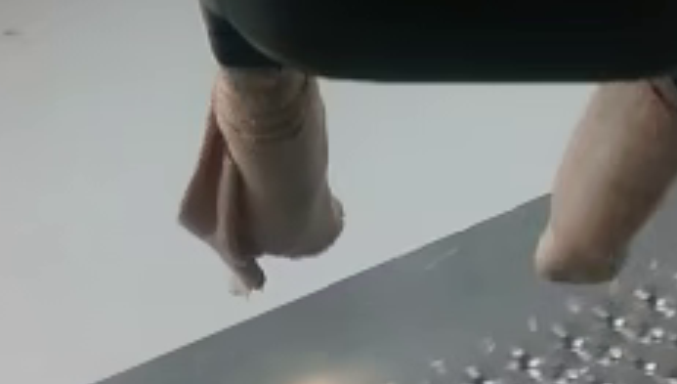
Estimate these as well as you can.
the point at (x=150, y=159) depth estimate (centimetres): 107.1
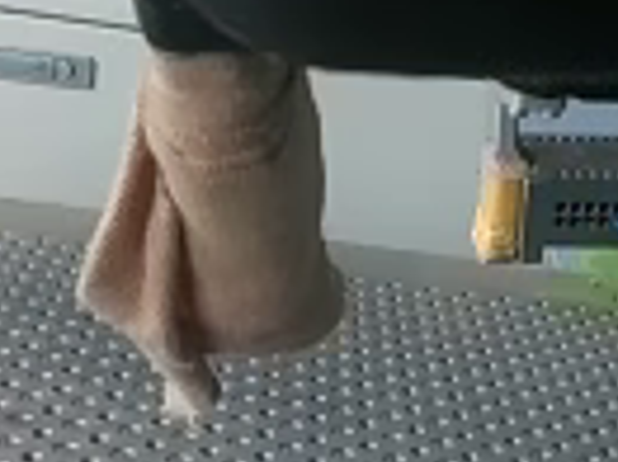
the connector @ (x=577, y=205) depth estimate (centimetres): 38.4
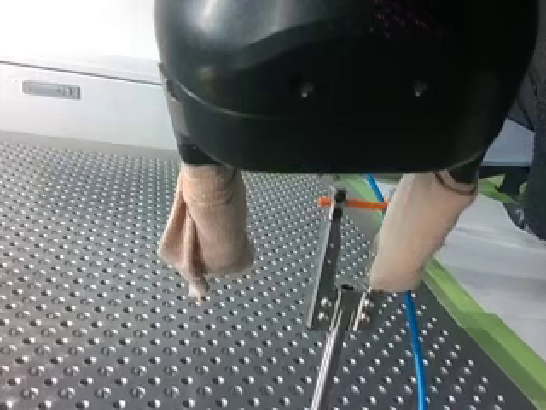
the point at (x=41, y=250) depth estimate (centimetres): 45.5
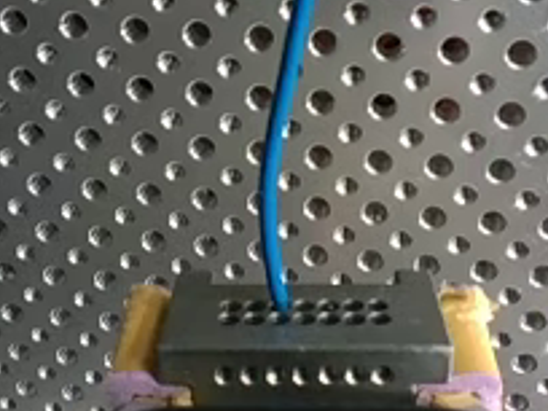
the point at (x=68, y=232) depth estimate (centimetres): 30.1
